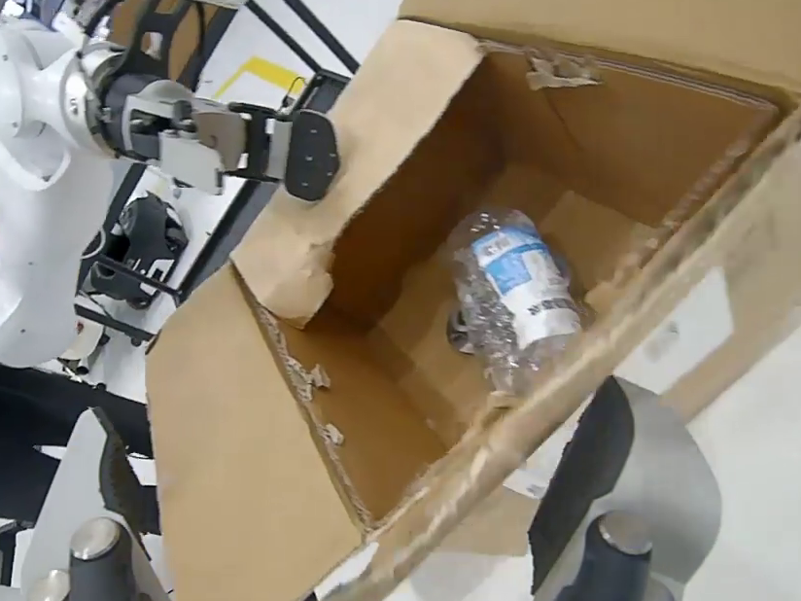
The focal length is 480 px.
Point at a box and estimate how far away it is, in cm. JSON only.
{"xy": [613, 48], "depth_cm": 20.0}
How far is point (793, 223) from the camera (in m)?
0.203
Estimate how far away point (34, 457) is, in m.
0.824
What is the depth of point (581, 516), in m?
0.081
